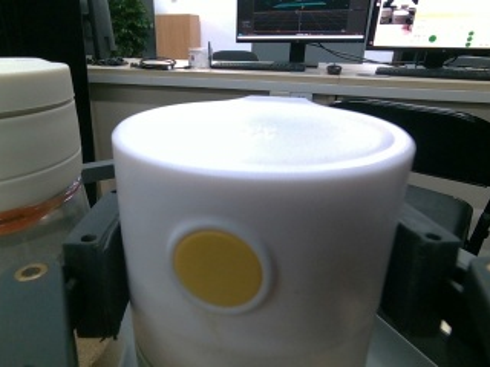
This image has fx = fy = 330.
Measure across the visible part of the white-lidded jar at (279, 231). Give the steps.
Actual size ≈ 5.8 cm
Endpoints: (123, 231), (394, 231)
Size in pixels = 394 − 123 = 271 px
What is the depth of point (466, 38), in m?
1.310
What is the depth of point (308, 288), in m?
0.063
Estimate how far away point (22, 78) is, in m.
0.116
